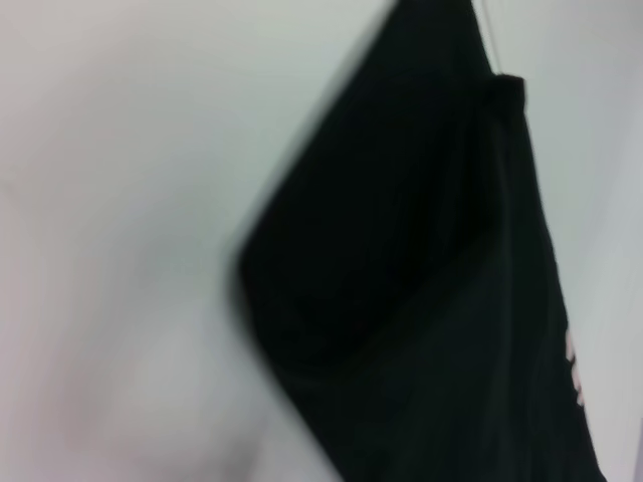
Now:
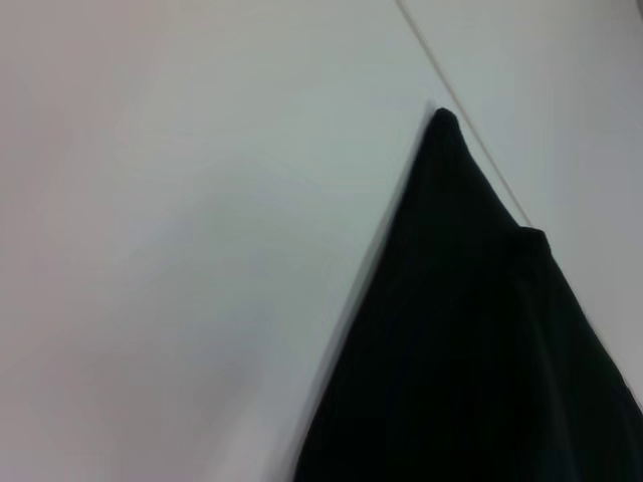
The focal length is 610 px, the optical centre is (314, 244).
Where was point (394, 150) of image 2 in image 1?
out of view
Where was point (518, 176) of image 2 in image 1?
[502, 32]
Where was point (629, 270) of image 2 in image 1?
[572, 166]
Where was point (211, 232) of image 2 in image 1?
out of view
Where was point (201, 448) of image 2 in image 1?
[160, 171]
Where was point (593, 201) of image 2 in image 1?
[559, 87]
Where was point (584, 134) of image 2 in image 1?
[567, 18]
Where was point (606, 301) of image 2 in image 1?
[546, 185]
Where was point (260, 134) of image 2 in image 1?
out of view
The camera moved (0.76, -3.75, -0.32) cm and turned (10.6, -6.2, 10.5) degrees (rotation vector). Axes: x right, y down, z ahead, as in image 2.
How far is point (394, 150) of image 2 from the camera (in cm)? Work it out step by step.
In image 1: out of view, so can't triangulate
Depth by eye ≈ 26.8 cm
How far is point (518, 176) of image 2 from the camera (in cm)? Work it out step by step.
In image 1: (502, 32)
Lens distortion: small
Corrected for the turn = (502, 32) rotated by (-10.6, 6.2, -10.5) degrees = (533, 111)
Shift in y = 111 - 176 = -65 px
Pixels from centre = 111 - 244 = -133 px
Depth = (focal length * move down - pixels from centre * move ahead) / shift = (610 * (-3.75) - (-133) * (-0.32)) / (-65) = (-2287.5 - 42.56) / (-65) = -2330.06 / (-65) = 35.8 cm
